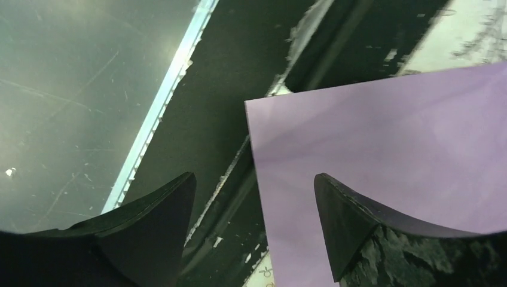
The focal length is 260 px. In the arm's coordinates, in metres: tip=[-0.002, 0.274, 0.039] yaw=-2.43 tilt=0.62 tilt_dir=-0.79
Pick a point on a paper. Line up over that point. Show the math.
Paper: at (403, 134)
Spot straight below the gripper: (257, 159)
Gap right in the picture ≈ 0.100 m
Gap up in the picture ≈ 0.018 m
Picture right, in the arm's axes = (cos(yaw), sin(yaw)) = (cos(-2.43), sin(-2.43)) = (-0.757, -0.653)
Picture up, in the arm's axes = (-sin(yaw), cos(yaw)) = (0.653, -0.757)
Move = gap right · picture right + gap up · picture up = 0.100 · (-0.757, -0.653) + 0.018 · (0.653, -0.757) = (-0.064, -0.079) m
Goal = tip + move = (-0.002, 0.274) + (-0.064, -0.079) = (-0.066, 0.195) m
Length of the move = √((-0.064)² + (-0.079)²) = 0.102 m
Lined up already (within 0.02 m)? 0.102 ≥ 0.02, so no
